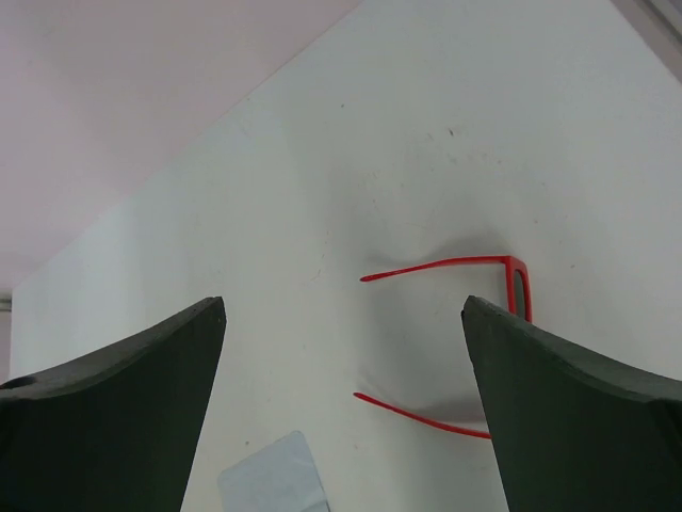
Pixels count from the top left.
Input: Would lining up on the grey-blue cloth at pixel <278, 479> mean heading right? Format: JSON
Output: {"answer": false}
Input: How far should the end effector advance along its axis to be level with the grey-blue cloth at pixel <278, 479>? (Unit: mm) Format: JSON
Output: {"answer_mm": 15}
